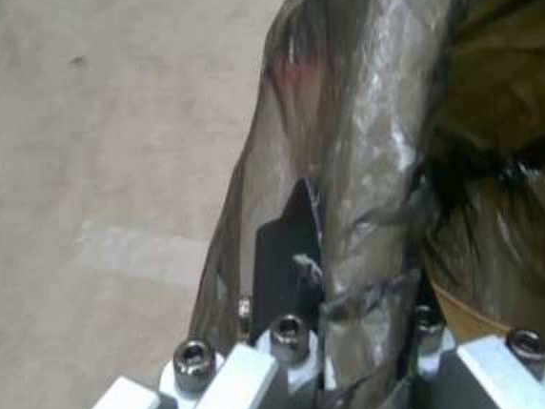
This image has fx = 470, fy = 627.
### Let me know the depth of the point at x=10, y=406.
About 16.5 inches

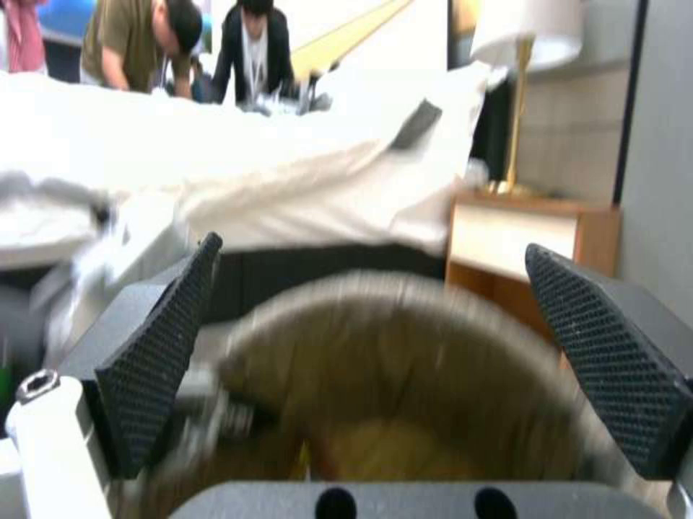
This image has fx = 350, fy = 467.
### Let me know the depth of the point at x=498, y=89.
About 49.7 inches

